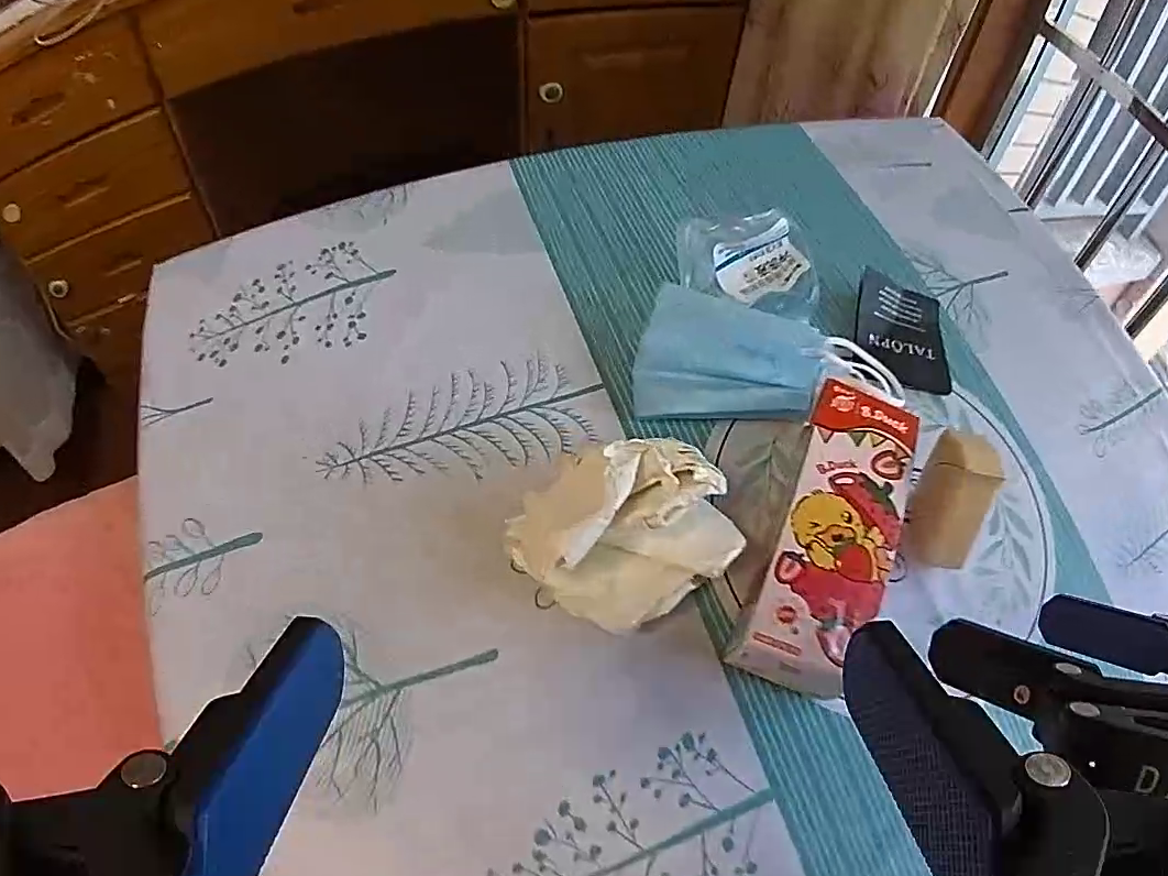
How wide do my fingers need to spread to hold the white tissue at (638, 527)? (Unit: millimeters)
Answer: About 86 millimeters.
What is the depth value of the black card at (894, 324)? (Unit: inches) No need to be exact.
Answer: About 15 inches.
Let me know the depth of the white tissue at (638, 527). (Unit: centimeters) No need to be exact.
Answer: About 25 centimeters.
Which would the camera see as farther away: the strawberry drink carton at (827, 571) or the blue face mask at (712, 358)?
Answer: The blue face mask.
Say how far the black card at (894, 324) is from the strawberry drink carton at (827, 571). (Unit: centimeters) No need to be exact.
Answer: About 19 centimeters.
